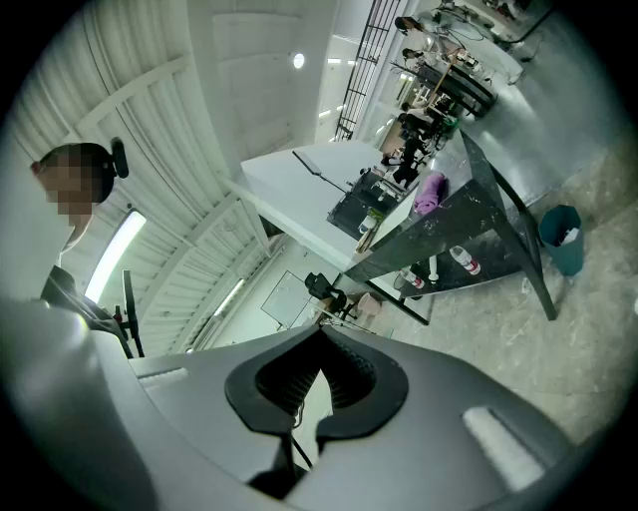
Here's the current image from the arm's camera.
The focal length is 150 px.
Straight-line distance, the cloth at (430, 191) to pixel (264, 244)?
Roughly 3.91 m.
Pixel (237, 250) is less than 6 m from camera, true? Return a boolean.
true
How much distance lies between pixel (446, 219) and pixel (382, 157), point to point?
Looks like 4.52 m.
